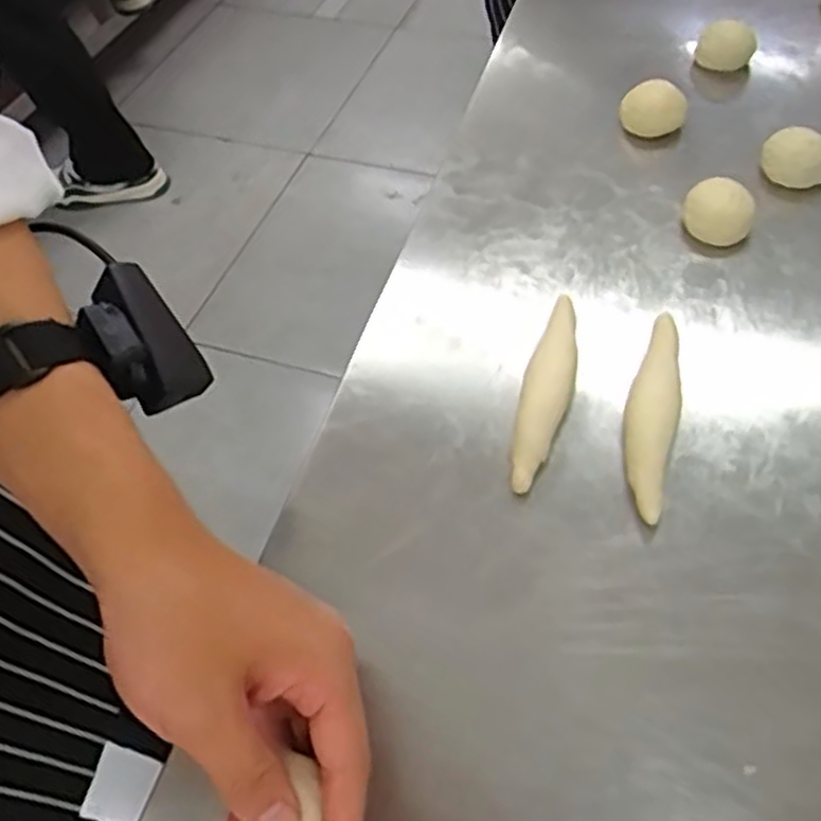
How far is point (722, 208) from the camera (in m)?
0.52
